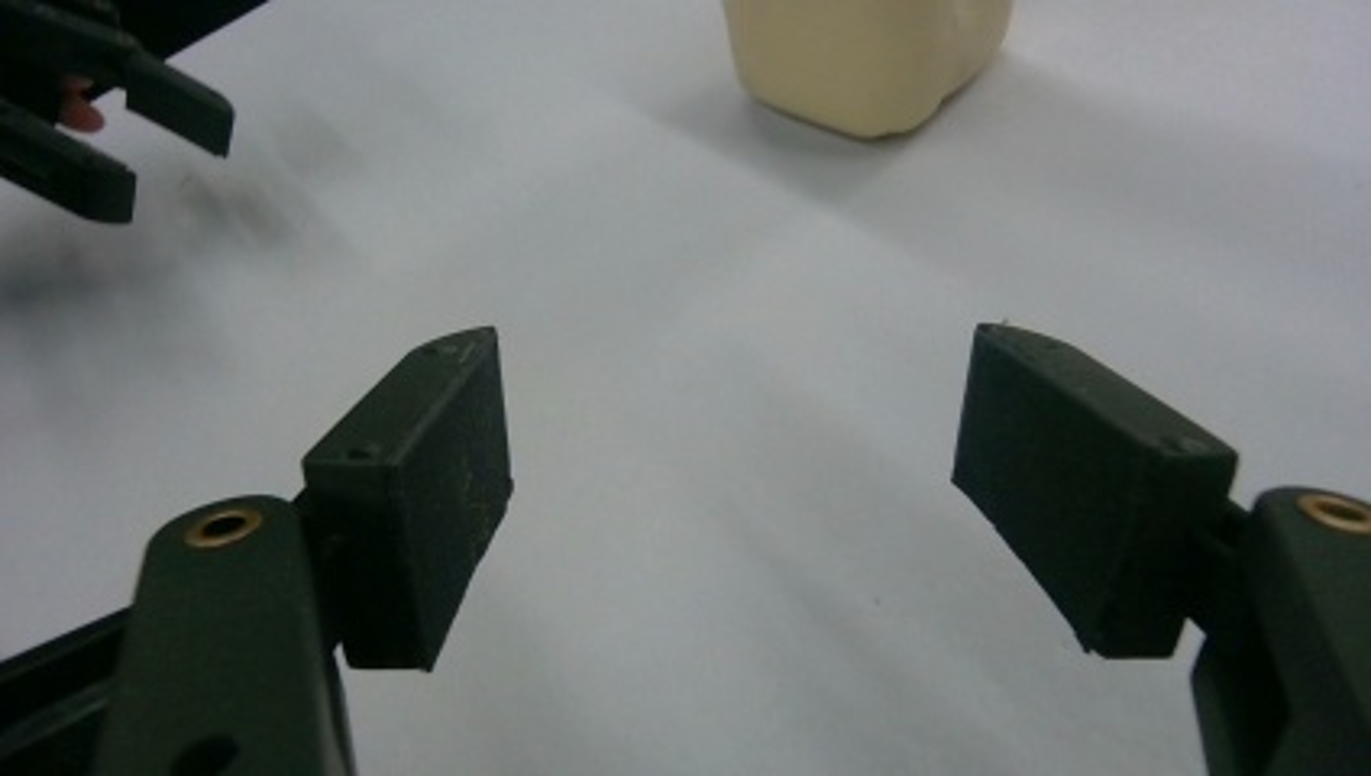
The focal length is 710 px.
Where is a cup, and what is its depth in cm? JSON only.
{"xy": [868, 56], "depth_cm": 22.3}
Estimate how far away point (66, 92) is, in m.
0.287
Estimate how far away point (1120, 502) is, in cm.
7.5
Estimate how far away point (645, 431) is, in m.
0.209
